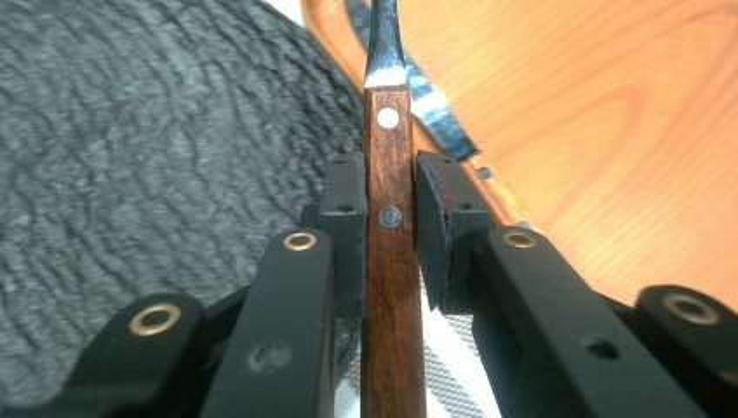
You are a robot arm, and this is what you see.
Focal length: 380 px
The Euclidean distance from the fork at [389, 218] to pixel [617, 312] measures 56 mm.
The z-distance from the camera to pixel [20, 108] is 187 mm.
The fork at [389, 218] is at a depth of 104 mm.
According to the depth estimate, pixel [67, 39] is 192 mm from the camera.
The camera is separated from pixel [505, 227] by 81 mm.
